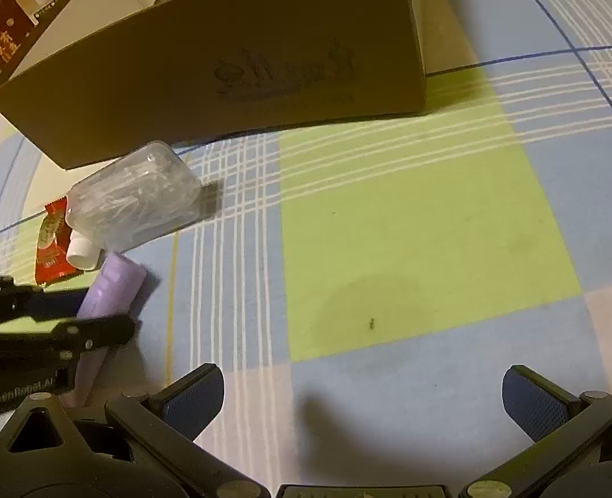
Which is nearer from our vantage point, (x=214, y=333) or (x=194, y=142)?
(x=214, y=333)

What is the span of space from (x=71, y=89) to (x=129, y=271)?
0.141 meters

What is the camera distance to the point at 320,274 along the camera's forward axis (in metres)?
0.224

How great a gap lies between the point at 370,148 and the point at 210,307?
0.434 ft

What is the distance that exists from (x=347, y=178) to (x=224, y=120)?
10.0 centimetres

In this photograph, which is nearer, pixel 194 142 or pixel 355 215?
pixel 355 215

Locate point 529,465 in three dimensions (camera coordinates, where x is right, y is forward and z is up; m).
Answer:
(0.036, 0.057, -0.036)

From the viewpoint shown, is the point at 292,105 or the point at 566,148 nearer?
the point at 566,148

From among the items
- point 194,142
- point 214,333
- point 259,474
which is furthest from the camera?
point 194,142

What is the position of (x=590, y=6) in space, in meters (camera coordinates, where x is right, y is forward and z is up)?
(0.223, 0.250, 0.205)

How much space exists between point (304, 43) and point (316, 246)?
0.366ft

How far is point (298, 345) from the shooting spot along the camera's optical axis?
0.210 m

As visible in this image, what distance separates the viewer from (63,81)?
25.2 cm

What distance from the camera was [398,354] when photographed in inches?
7.52

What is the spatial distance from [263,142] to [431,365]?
18.3cm

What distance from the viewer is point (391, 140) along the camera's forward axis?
0.249 m

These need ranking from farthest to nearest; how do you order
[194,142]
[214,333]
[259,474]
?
1. [194,142]
2. [214,333]
3. [259,474]

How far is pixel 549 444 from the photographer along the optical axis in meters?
0.062

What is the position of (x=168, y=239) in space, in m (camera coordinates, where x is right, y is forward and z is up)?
(-0.091, 0.272, 0.006)

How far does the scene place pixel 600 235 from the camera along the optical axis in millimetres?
179

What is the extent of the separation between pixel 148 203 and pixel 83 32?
0.877 ft

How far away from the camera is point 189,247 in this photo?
26.4cm

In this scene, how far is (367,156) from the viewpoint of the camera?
0.249 meters
